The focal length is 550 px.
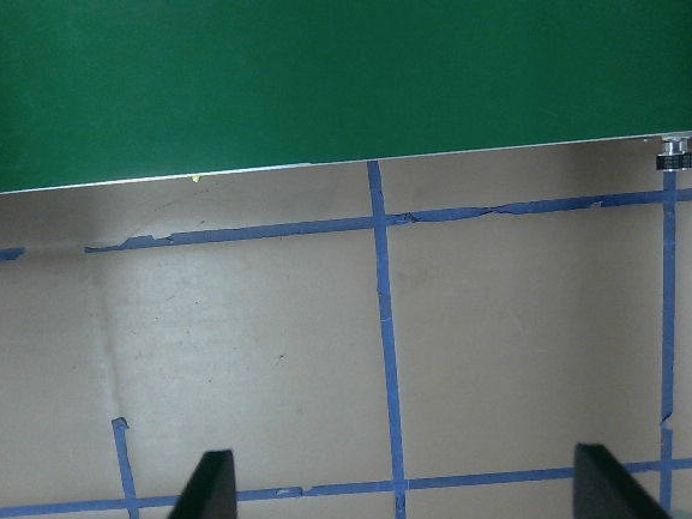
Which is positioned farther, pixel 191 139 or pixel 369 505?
pixel 369 505

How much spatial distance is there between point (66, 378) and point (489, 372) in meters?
0.376

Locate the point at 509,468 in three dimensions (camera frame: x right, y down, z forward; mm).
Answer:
(148, 189, 498)

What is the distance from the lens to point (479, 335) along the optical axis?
1.568 ft

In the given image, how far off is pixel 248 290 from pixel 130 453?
19.1 centimetres

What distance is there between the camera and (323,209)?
1.525 feet

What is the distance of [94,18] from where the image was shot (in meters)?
0.374

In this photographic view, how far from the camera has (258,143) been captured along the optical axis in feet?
1.255

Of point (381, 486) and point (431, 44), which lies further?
point (381, 486)

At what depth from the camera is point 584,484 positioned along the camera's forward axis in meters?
0.136

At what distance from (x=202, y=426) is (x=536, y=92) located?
15.42 inches

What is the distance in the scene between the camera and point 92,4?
37.3 centimetres

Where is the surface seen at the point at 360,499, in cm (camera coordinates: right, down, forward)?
(1.3, 22.1, 51.0)

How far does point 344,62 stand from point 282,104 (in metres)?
0.051

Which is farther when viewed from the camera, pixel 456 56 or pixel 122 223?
pixel 122 223

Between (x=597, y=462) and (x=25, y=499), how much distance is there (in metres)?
0.561

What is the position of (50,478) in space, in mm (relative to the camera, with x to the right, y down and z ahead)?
(-273, 203, 519)

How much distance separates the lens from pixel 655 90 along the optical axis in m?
0.368

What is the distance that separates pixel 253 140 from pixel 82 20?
13.8 centimetres

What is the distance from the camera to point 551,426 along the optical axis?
0.490m

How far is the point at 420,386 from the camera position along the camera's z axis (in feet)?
1.602
